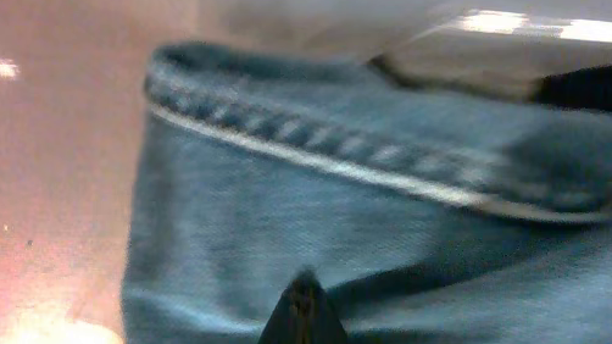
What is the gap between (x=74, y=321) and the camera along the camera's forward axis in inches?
8.45

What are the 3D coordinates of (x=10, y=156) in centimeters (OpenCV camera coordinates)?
(-14.8, -0.8, 19.7)

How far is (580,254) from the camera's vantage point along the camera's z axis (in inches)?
6.74

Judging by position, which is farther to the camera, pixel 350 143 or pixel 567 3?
pixel 567 3

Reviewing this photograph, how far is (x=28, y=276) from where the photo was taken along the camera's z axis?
0.209 meters

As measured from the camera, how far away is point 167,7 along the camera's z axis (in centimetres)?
18.6

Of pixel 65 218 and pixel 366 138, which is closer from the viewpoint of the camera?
pixel 366 138

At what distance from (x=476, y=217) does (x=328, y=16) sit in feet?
0.380

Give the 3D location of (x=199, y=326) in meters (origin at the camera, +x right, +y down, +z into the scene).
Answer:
(-0.050, 0.072, 0.185)

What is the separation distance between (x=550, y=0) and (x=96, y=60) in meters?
0.222

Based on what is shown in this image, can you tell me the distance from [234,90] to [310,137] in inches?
1.44

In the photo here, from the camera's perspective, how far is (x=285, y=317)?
0.253ft

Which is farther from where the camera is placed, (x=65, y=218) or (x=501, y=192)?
(x=65, y=218)

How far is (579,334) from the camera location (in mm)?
180

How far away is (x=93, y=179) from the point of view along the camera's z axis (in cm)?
20.0

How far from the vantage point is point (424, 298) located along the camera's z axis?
176 millimetres

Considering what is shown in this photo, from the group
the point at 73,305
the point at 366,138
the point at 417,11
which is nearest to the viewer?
the point at 366,138

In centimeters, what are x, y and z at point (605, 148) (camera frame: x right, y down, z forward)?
(13.8, -1.1, 17.9)

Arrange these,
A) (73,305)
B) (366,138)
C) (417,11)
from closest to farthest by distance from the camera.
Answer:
(366,138) < (417,11) < (73,305)

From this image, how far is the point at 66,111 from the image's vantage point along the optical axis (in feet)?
0.635

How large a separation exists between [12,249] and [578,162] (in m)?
0.282

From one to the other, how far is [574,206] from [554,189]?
0.013m

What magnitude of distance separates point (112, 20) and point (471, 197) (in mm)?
185
